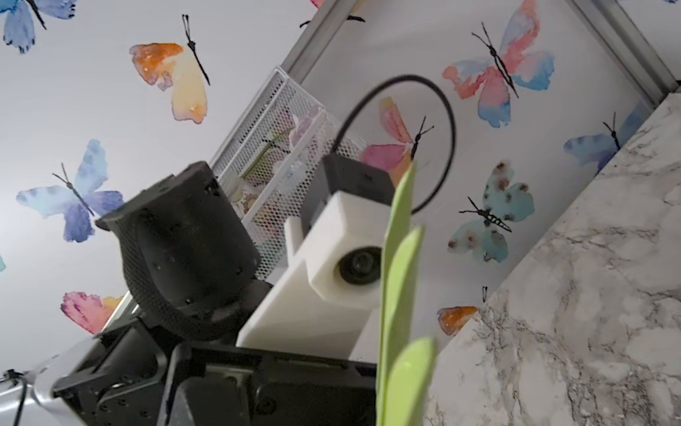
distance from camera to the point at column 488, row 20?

0.606 meters.

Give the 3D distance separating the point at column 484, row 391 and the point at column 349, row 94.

0.395 meters.

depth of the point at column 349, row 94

0.627 meters.

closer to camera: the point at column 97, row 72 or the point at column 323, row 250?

The point at column 323, row 250.

